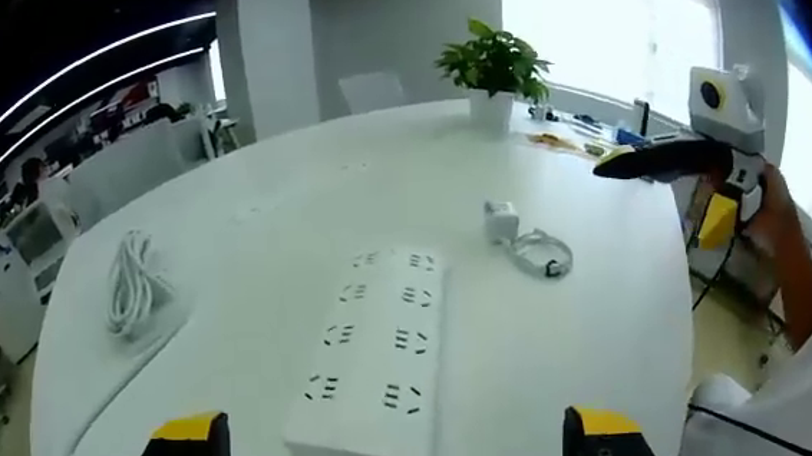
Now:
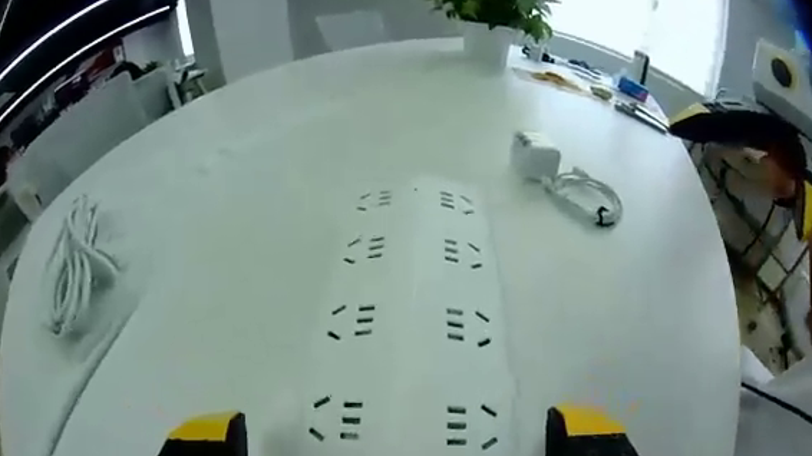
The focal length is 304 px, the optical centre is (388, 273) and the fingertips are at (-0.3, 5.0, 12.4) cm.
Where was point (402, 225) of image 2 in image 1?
[379, 278]
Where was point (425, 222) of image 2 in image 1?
[395, 276]
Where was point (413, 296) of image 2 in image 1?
[378, 323]
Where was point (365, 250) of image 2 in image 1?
[353, 292]
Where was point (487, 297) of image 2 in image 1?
[428, 324]
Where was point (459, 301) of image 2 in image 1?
[407, 325]
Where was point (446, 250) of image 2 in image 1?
[406, 294]
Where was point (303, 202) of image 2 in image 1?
[317, 257]
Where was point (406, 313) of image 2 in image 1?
[371, 334]
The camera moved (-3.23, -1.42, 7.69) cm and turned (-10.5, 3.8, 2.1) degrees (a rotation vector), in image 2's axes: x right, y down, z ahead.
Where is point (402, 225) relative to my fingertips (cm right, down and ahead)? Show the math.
Same point in image 1: (379, 278)
Lens distortion: small
With the camera's turn undone = (379, 278) rotated by (10.5, -3.8, -2.1) degrees = (358, 222)
Disparity in x = 358 - 402 = -44 px
Pixels from centre = 358 - 388 = -30 px
Depth = (focal length * move right - pixels from centre * move ahead) / disparity = (304 * (-3.23) - (-30) * 7.69) / (-44) = (-981.92 - (-230.7)) / (-44) = -751.22 / (-44) = 17.1 cm
Right of the camera = (x - centre x) * depth / focal length = (402 - 388) * 17.1 / 304 = 0.8 cm
Down from the camera = (y - centre y) * depth / focal length = (225 - 273) * 17.1 / 304 = -2.7 cm
Offset = (right, down, depth) - fingertips = (0.8, -2.7, 17.1) - (-0.3, 5.0, 12.4) = (1.1, -7.7, 4.7) cm
Between the fingers? no
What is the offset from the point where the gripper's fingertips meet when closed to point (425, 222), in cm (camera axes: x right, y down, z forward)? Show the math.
Same point in image 1: (395, 276)
Lens distortion: small
With the camera's turn undone = (395, 276) rotated by (10.5, -3.8, -2.1) degrees = (374, 220)
Disparity in x = 374 - 425 = -51 px
Pixels from centre = 374 - 388 = -14 px
Depth = (focal length * move right - pixels from centre * move ahead) / disparity = (304 * (-3.23) - (-14) * 7.69) / (-51) = (-981.92 - (-107.66)) / (-51) = -874.26 / (-51) = 17.1 cm
Right of the camera = (x - centre x) * depth / focal length = (425 - 388) * 17.1 / 304 = 2.1 cm
Down from the camera = (y - centre y) * depth / focal length = (222 - 273) * 17.1 / 304 = -2.9 cm
Offset = (right, down, depth) - fingertips = (2.1, -2.9, 17.1) - (-0.3, 5.0, 12.4) = (2.4, -7.9, 4.7) cm
Between the fingers? no
